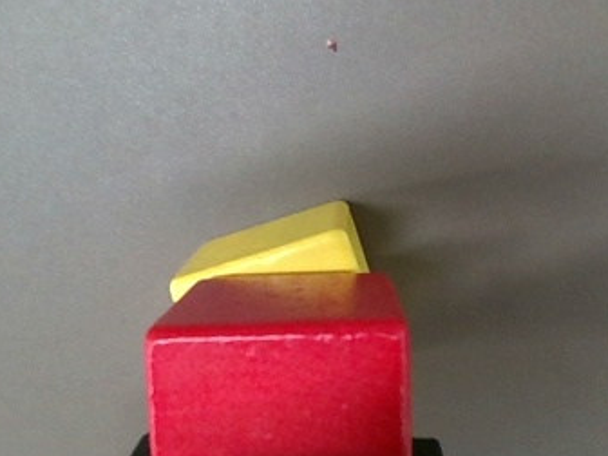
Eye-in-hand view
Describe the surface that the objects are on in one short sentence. The surface is plain, smooth and grey.
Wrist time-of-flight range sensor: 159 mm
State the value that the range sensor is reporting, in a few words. 159 mm
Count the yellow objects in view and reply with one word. One
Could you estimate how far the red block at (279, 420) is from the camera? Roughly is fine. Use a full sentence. The depth at the red block at (279, 420) is 13 centimeters.
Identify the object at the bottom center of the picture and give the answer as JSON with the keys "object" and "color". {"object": "block", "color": "red"}
